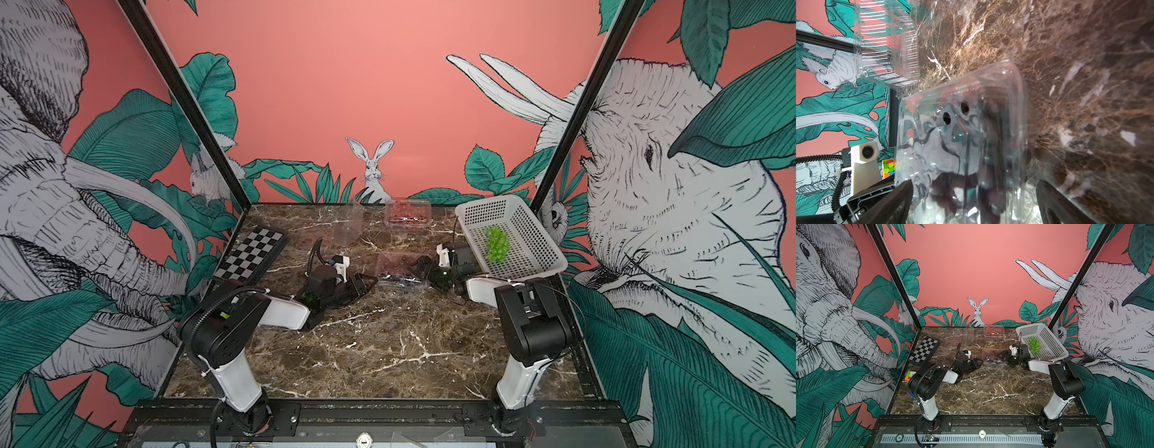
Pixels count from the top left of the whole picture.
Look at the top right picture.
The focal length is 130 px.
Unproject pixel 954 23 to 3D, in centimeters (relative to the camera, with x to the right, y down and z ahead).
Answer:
(-3.0, -13.9, 20.4)

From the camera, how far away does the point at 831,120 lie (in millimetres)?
527

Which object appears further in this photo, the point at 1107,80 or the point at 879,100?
the point at 879,100

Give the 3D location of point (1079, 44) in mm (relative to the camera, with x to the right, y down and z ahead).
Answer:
(75, -47, 89)

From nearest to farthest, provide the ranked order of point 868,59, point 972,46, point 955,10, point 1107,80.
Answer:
point 1107,80
point 972,46
point 955,10
point 868,59

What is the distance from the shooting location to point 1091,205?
0.085 m

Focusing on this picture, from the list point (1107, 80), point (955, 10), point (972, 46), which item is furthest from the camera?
point (955, 10)

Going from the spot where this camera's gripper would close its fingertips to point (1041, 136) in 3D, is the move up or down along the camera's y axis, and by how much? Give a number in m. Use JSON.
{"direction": "up", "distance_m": 0.033}

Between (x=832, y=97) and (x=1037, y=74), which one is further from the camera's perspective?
(x=832, y=97)

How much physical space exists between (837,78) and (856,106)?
0.130 meters

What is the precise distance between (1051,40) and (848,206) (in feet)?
0.990

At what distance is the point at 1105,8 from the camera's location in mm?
79

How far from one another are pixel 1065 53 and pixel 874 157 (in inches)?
11.68

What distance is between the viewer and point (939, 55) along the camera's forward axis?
247 mm

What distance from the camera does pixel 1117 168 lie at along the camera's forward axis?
0.076 m

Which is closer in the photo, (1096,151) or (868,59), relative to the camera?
(1096,151)

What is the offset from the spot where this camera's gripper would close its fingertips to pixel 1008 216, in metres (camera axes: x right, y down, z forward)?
(0.036, 0.047, 0.033)

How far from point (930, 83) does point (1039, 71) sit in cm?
23.2

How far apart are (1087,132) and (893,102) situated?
0.553 meters

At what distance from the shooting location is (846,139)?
1.816 ft

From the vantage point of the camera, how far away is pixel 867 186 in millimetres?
205

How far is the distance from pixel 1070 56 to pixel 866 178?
12.02 inches

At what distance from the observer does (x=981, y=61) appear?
160 mm

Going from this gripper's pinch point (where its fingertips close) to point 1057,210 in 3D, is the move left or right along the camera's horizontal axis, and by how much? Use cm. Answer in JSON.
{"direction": "right", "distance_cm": 4.8}

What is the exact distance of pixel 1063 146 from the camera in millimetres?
97

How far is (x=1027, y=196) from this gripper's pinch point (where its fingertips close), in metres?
0.060

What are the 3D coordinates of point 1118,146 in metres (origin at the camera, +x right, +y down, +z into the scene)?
(0.089, 0.018, 0.076)
